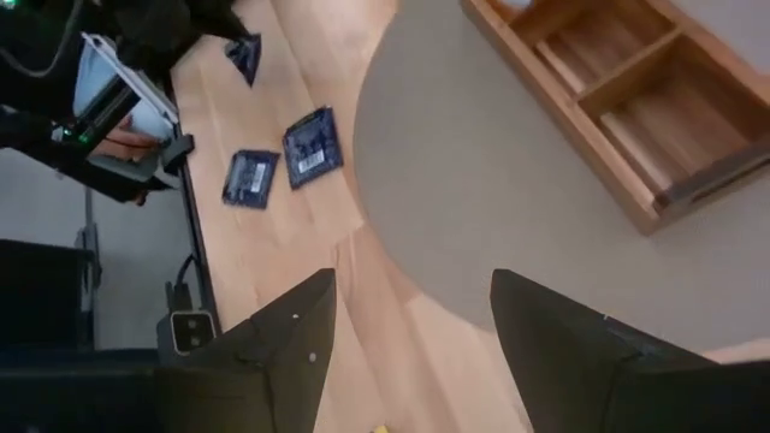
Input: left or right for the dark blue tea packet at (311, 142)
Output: left
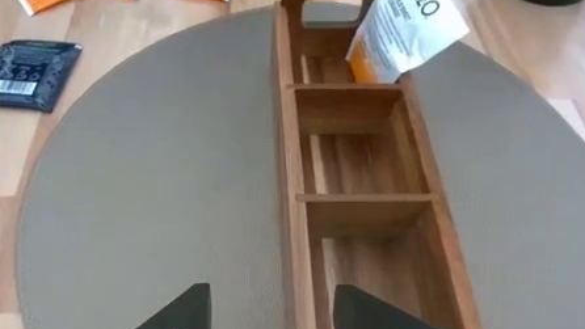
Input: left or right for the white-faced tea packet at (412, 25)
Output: right
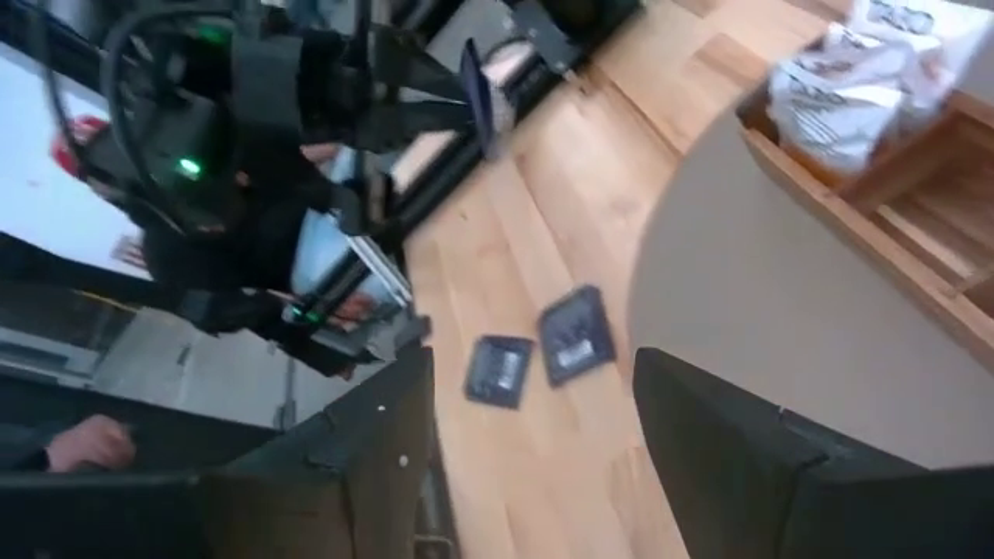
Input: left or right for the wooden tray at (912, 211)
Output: right
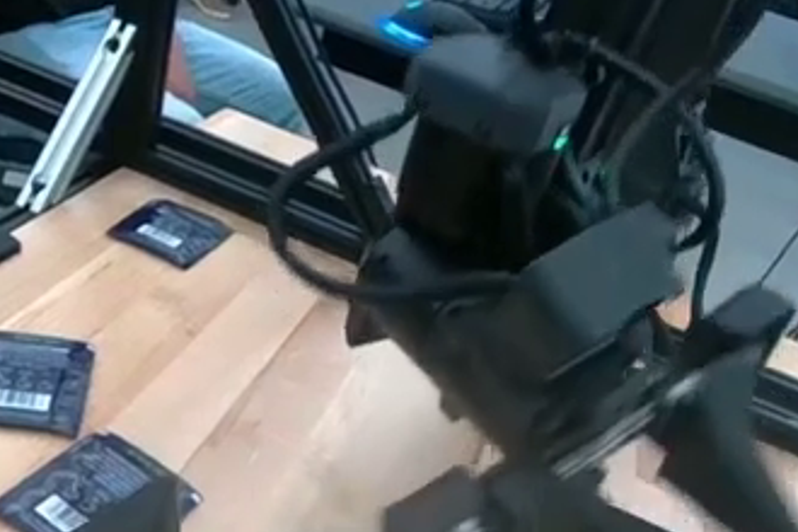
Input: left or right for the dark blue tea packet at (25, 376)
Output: left
